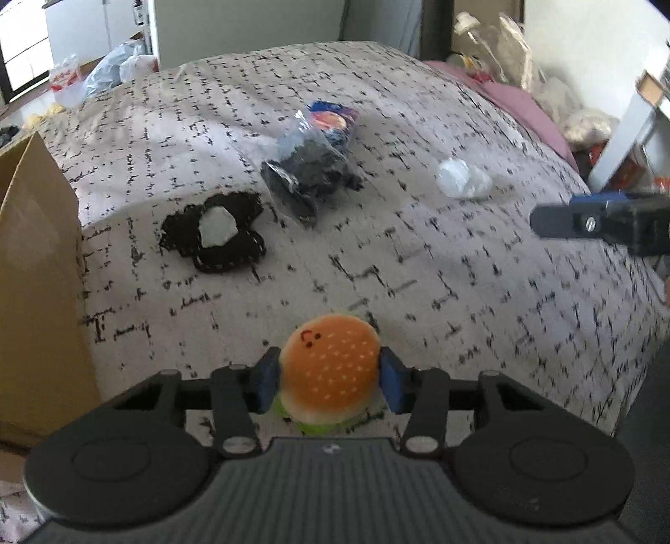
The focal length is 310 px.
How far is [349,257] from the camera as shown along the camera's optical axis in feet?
0.67

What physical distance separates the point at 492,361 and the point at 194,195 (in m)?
0.25

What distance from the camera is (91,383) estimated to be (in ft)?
0.41

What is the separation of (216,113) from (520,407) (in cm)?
37.9

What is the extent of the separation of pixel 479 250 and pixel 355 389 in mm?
154

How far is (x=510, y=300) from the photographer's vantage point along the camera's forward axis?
0.21 m

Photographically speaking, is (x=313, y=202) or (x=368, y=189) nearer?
(x=313, y=202)

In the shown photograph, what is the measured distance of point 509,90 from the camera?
17.84 inches

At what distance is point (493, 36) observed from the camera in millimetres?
494

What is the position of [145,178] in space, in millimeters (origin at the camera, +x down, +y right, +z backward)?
(-94, -170, -238)

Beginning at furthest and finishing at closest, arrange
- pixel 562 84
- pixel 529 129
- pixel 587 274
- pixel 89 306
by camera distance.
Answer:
pixel 562 84, pixel 529 129, pixel 587 274, pixel 89 306

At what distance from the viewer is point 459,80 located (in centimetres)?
42.2

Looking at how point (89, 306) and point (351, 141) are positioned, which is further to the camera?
point (351, 141)

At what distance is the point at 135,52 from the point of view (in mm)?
909

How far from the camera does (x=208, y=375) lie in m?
0.15

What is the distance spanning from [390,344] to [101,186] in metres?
0.28

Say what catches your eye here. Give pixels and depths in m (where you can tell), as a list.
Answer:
- open cardboard box [37,293]
- crumpled white cloth [462,178]: 0.246 m
- plush hamburger toy [330,368]: 0.130 m
- blue tissue pack [336,119]: 0.283 m

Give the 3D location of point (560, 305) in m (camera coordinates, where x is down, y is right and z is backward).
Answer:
(0.021, 0.191, -0.209)
